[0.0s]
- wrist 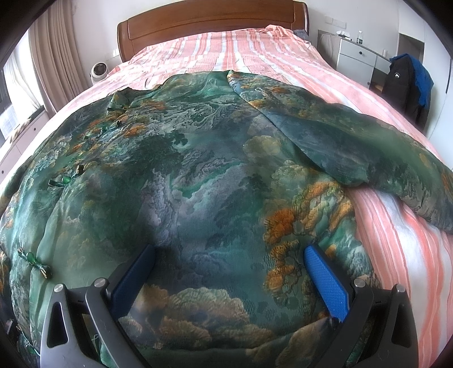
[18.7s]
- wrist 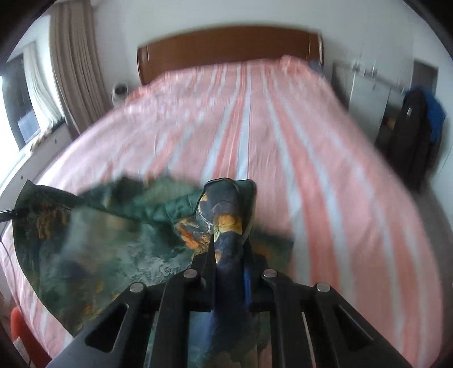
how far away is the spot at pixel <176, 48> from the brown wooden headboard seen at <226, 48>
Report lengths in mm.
about 489mm
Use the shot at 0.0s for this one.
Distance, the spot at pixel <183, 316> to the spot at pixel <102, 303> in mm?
about 42mm
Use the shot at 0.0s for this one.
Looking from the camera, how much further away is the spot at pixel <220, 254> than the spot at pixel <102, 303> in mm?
about 44mm
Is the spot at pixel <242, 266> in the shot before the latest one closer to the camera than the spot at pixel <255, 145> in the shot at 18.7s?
yes
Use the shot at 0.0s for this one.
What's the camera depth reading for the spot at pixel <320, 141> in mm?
about 113mm
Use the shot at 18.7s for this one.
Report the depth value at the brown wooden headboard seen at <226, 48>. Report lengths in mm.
about 1125mm
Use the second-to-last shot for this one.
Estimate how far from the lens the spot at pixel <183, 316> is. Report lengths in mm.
about 68mm
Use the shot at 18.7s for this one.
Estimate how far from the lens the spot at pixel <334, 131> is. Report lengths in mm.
about 505mm
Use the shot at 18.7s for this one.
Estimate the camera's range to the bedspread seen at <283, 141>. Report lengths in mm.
about 469mm
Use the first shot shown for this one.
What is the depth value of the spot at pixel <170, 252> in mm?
about 88mm
